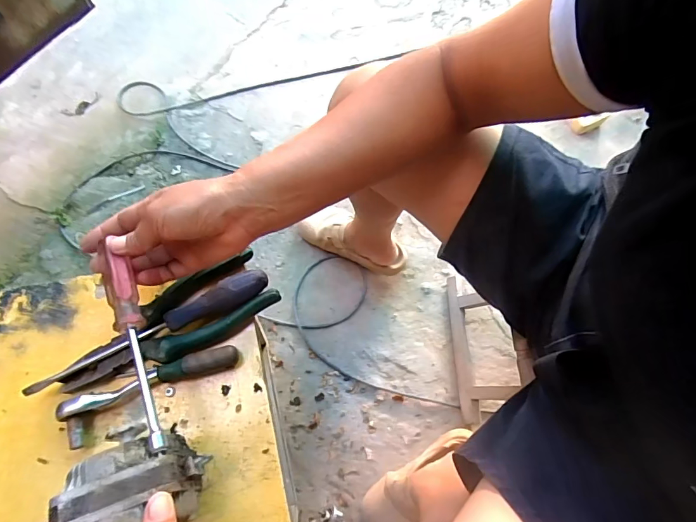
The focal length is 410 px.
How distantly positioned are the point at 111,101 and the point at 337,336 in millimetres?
811

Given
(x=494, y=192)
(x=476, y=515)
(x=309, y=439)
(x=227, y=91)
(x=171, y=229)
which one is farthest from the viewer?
(x=227, y=91)

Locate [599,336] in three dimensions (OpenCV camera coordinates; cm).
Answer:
(22.7, 6.8, 36.7)

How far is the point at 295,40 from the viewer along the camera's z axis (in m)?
1.06

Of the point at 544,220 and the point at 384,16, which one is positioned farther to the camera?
the point at 384,16

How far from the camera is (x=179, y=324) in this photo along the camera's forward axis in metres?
0.38

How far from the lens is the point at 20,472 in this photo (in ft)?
1.10

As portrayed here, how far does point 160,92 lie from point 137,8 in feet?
0.94

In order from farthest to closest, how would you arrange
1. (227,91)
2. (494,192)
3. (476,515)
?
1. (227,91)
2. (494,192)
3. (476,515)

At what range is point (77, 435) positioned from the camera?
0.34m

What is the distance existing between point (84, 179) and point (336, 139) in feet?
2.90

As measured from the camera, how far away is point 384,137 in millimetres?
331

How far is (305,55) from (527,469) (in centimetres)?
103.2

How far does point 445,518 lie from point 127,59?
1.23 metres

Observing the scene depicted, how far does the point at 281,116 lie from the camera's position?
994mm

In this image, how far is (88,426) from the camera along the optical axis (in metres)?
0.35

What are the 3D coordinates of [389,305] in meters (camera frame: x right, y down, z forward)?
(0.087, 0.093, 0.854)

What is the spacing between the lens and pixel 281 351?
816 mm

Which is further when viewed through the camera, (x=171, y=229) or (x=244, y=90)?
(x=244, y=90)

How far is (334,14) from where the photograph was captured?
3.636ft

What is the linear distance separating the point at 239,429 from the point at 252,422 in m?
0.01

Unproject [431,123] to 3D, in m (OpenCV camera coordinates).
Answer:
(0.069, -0.114, 0.336)

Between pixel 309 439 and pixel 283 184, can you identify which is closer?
pixel 283 184
